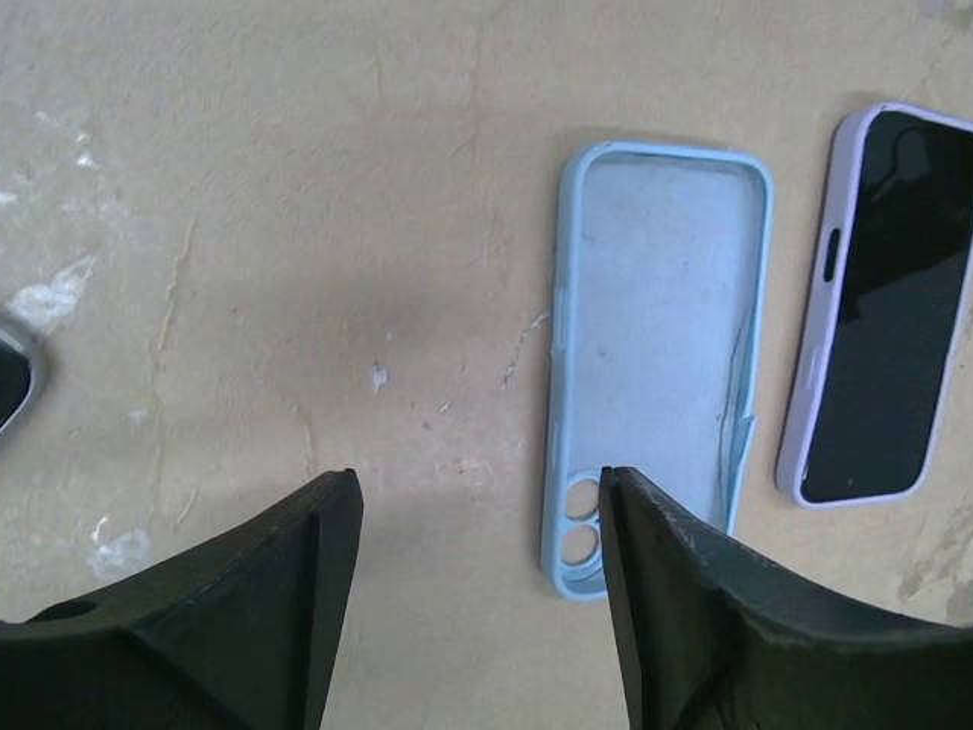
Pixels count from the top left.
<question>Work out how far left or right the phone case at (x=665, y=206) is from the claw. Reply in plain English.</question>
<answer>I'd say 5.7 cm right.</answer>
<question>5 cm forward along the gripper axis — would that still leave it short of the phone case at (x=665, y=206)? Yes or no?</question>
<answer>Yes</answer>
